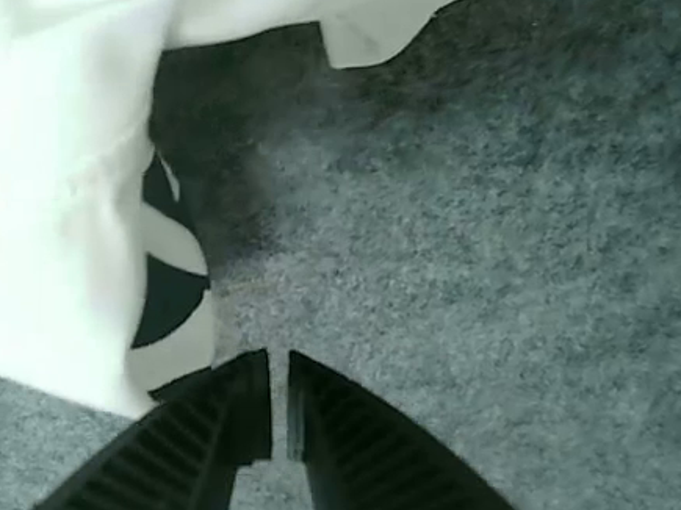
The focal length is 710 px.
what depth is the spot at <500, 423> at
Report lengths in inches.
Somewhere near 8.3 inches.
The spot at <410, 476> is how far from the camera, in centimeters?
Maybe 9.8 centimeters.
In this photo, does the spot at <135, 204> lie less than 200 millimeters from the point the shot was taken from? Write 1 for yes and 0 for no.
1
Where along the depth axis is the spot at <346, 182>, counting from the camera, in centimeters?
Looks like 17.9 centimeters.
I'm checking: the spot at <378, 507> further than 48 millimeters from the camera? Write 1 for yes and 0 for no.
1
